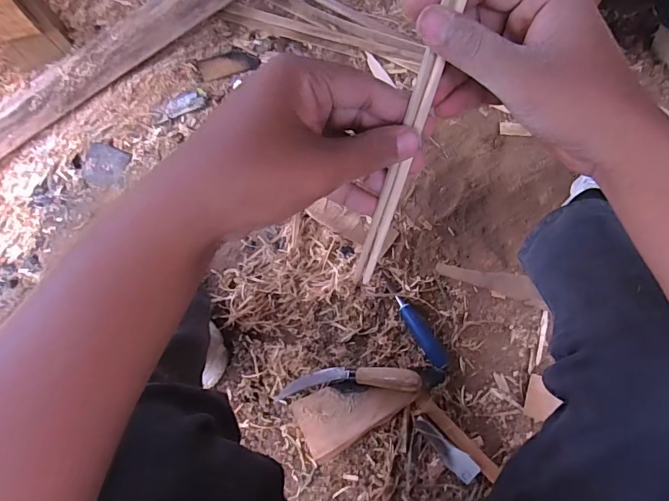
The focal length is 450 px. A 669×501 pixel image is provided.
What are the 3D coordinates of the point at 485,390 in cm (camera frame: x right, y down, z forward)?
(22.2, 20.3, 63.1)

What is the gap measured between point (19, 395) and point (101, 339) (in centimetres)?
3.9

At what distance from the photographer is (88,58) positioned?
1007 millimetres

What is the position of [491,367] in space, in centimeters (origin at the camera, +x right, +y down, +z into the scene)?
(23.6, 17.3, 64.3)

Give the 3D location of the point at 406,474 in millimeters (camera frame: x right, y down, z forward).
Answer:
(100, 298, 601)

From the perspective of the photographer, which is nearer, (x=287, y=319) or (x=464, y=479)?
(x=464, y=479)

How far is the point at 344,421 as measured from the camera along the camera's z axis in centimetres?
62.8

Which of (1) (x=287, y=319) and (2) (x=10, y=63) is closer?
(1) (x=287, y=319)

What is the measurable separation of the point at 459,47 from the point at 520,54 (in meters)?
0.030

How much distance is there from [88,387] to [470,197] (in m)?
0.668

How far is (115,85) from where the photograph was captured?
38.53 inches

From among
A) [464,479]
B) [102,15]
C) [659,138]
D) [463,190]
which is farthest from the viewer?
[102,15]

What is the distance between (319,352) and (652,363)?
486 mm

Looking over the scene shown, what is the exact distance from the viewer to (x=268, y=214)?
22.5 cm

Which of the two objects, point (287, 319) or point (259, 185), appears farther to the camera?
point (287, 319)

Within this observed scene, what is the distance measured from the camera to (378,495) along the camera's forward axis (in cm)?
59.4

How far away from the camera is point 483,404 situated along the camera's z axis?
0.624 m

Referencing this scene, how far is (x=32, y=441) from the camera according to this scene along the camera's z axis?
0.217 metres

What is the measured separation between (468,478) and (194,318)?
1.331 ft

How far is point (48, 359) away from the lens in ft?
0.714

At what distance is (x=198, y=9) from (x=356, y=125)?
83.9 centimetres

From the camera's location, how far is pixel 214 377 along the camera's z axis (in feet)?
2.258

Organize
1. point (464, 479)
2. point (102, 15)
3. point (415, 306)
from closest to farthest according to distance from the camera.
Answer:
point (464, 479) < point (415, 306) < point (102, 15)
